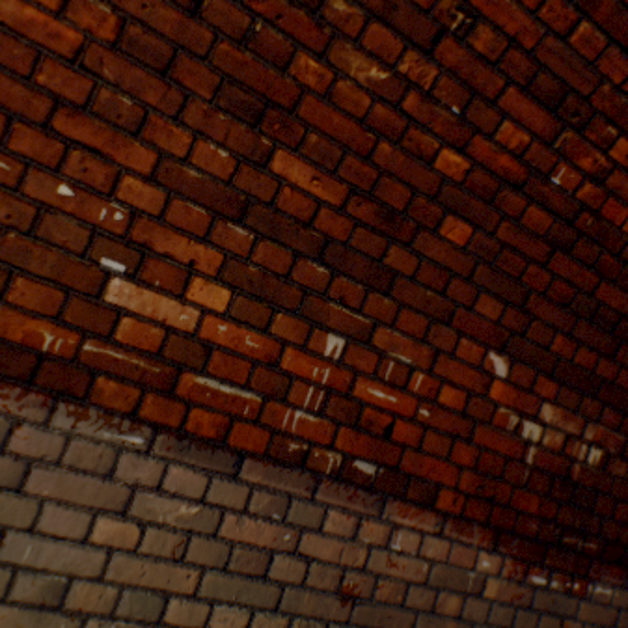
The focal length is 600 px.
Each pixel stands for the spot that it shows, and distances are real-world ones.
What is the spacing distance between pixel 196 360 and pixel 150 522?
49 cm

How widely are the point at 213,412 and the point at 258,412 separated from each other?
16 cm

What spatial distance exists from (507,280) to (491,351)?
0.28m

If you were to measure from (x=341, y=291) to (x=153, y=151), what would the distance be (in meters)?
0.79

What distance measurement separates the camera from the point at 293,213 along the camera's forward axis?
190 centimetres

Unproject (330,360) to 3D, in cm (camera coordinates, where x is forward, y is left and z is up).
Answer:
(208, -4, -15)

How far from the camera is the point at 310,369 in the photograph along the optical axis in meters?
2.04

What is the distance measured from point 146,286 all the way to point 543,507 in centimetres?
200

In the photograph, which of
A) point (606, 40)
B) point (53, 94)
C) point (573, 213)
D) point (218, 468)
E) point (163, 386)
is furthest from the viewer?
point (573, 213)

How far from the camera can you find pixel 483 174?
2185mm

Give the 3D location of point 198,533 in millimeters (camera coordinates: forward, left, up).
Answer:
(1871, 369, -671)

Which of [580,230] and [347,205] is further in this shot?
[580,230]

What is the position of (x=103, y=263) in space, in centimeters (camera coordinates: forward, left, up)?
(161, 60, 14)

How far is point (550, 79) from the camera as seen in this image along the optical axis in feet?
6.86

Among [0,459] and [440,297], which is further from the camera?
[440,297]

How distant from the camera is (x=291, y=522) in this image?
81.2 inches

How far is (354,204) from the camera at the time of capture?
200cm

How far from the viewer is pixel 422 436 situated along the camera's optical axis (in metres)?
2.34

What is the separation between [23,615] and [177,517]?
1.58ft

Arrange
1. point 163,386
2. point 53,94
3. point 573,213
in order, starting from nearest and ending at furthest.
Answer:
point 53,94 < point 163,386 < point 573,213

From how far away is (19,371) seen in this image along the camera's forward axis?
1525 millimetres

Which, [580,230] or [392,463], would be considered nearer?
[392,463]

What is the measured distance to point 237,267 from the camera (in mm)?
1833
